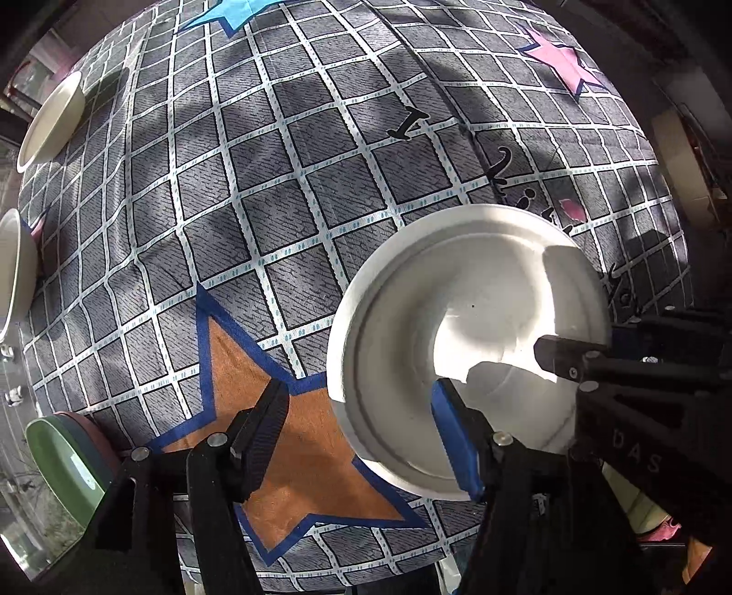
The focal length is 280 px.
Query: what depth is the orange star at pixel (293, 439) at
No need to be exact.
Result: Approx. 14 cm.
Query: Now find how far the spot at pixel (179, 272) is from the spot at pixel (323, 354). No need to be exact.
Result: Approx. 9 cm.
Query: From where this photo was taken, how far away is the spot at pixel (285, 112)? No need to be exact.
Result: Approx. 13 cm.
